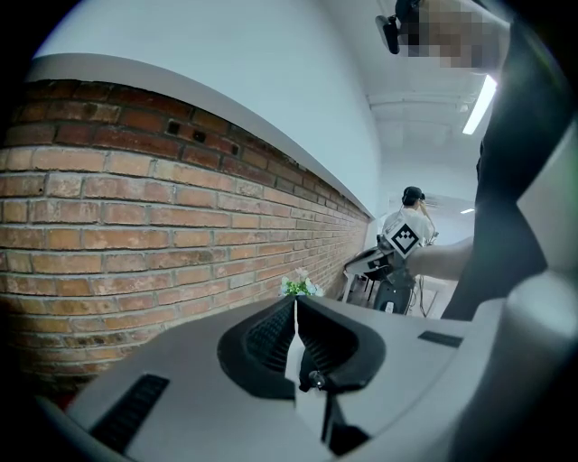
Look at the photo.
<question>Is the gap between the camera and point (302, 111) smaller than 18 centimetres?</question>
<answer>No.</answer>
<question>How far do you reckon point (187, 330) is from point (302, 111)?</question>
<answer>approx 59.5 centimetres</answer>
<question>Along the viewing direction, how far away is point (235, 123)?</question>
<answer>Maybe 31.8 centimetres.</answer>
